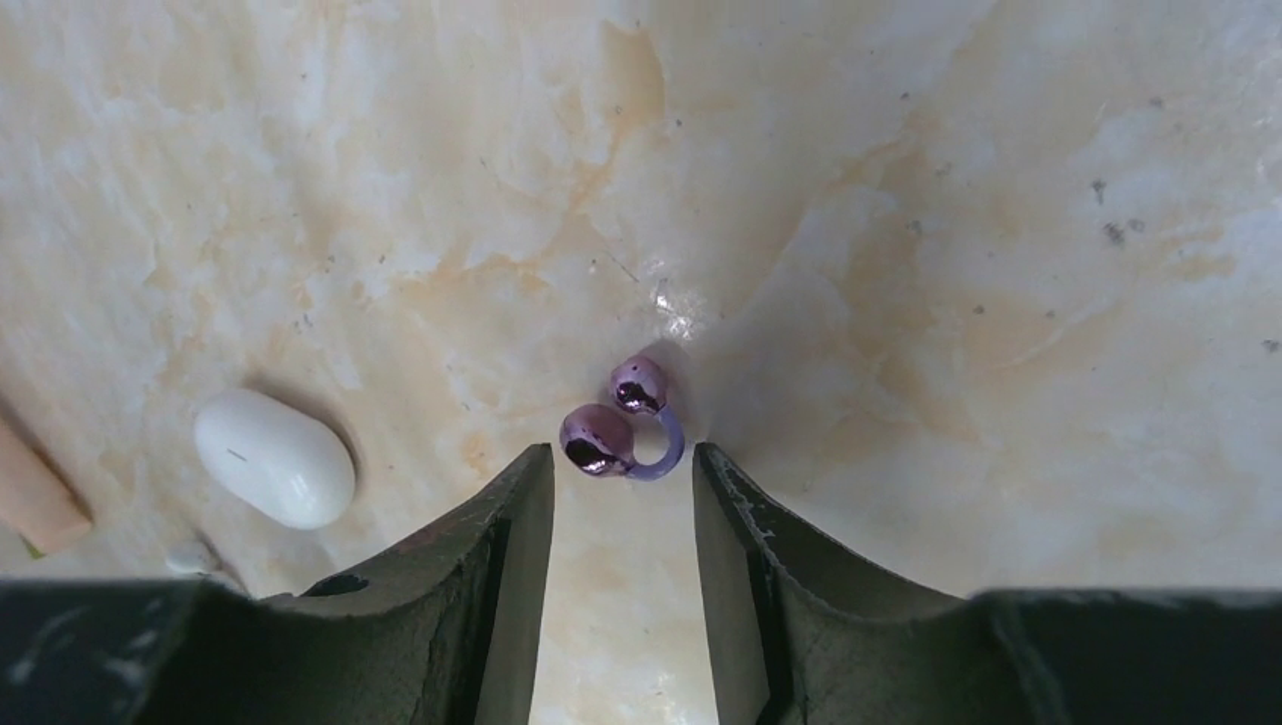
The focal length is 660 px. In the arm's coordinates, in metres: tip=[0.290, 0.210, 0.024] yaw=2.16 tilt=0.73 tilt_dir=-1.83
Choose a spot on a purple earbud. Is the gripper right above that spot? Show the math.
Purple earbud: at (594, 429)
Going straight down, the gripper lands at: (624, 456)
Gap right in the image ≈ -0.002 m
Gap up in the image ≈ 0.009 m
Image right, in the arm's axes = (cos(yaw), sin(yaw)) = (cos(2.16), sin(2.16)) = (-0.556, 0.831)
Image up, in the arm's axes = (-sin(yaw), cos(yaw)) = (-0.831, -0.556)
Move = gap right · image right + gap up · image up = -0.002 · (-0.556, 0.831) + 0.009 · (-0.831, -0.556) = (-0.006, -0.007) m
Goal = tip + move = (0.290, 0.210) + (-0.006, -0.007) = (0.284, 0.203) m
Distance to move = √((-0.006)² + (-0.007)²) = 0.009 m
Lined up (within 0.02 m)? 0.009 < 0.02, so yes
